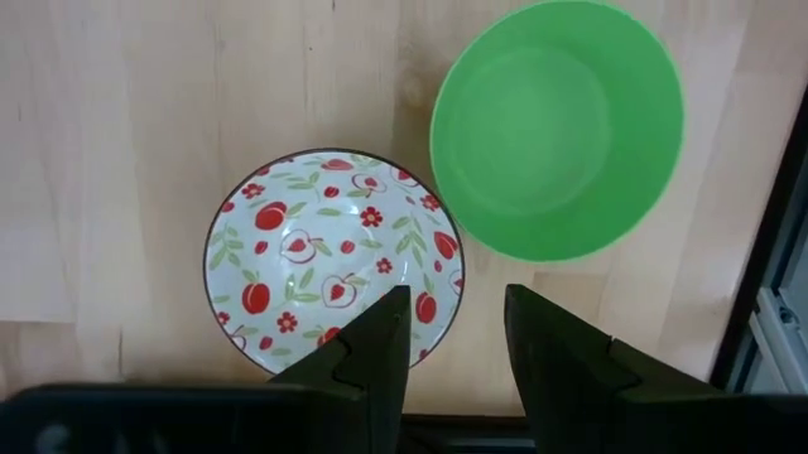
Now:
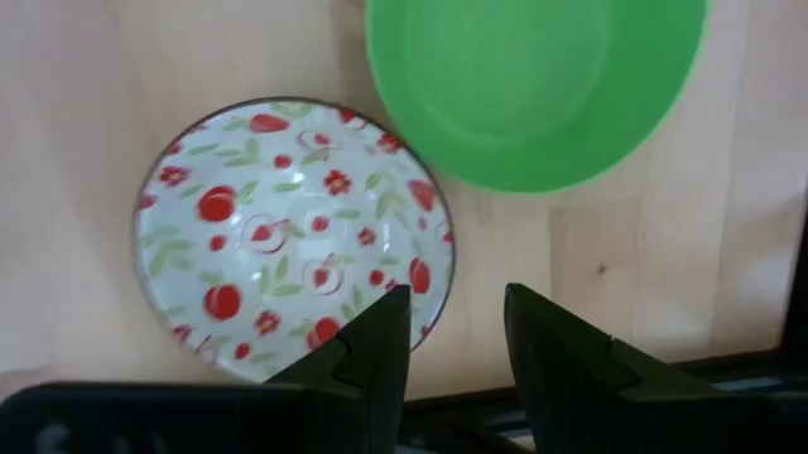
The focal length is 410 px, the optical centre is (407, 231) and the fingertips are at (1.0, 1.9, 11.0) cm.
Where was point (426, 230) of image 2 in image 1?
[440, 272]
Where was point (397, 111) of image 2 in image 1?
[439, 177]
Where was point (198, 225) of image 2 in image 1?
[251, 230]
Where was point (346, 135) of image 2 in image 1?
[394, 186]
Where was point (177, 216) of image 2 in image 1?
[240, 221]
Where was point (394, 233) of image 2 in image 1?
[409, 268]
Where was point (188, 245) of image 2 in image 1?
[240, 246]
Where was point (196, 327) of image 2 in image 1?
[232, 316]
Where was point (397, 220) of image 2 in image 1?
[413, 258]
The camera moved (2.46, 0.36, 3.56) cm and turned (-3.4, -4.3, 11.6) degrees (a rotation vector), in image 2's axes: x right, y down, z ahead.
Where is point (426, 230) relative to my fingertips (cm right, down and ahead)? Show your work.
In image 1: (440, 272)
Lens distortion: small
Without the rotation = (440, 272) rotated by (3.4, 4.3, -11.6) degrees = (476, 237)
Disparity in x = 476 − 426 = 50 px
Pixels from centre = 476 − 407 = 69 px
Depth = (focal length × move right − pixels from centre × move ahead) ÷ disparity = (410 × 2.46 − 69 × 3.56) ÷ 50 = (1008.6 − 245.64) ÷ 50 = 762.96 ÷ 50 = 15.3 cm
Right of the camera = (x − centre x) × depth ÷ focal length = (426 − 407) × 15.3 ÷ 410 = 0.7 cm
Down from the camera = (y − centre y) × depth ÷ focal length = (230 − 231) × 15.3 ÷ 410 = 0.0 cm
From the fingertips = (right, down, depth) − fingertips = (0.7, 0.0, 15.3) − (1.0, 1.9, 11.0) = (-0.3, -1.9, 4.3) cm
If I closed now, would that point be between the fingertips? no
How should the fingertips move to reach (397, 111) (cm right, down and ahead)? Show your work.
In image 1: (439, 177)
Lens distortion: small
Without the rotation = (439, 177) rotated by (3.4, 4.3, -11.6) degrees = (456, 143)
Disparity in x = 456 − 397 = 59 px
Pixels from centre = 456 − 407 = 49 px
Depth = (focal length × move right − pixels from centre × move ahead) ÷ disparity = (410 × 2.46 − 49 × 3.56) ÷ 59 = (1008.6 − 174.44) ÷ 59 = 834.16 ÷ 59 = 14.1 cm
Right of the camera = (x − centre x) × depth ÷ focal length = (397 − 407) × 14.1 ÷ 410 = -0.3 cm
Down from the camera = (y − centre y) × depth ÷ focal length = (111 − 231) × 14.1 ÷ 410 = -4.1 cm
From the fingertips = (right, down, depth) − fingertips = (-0.3, -4.1, 14.1) − (1.0, 1.9, 11.0) = (-1.3, -6.0, 3.1) cm
If I closed now, would that point be between the fingertips? no
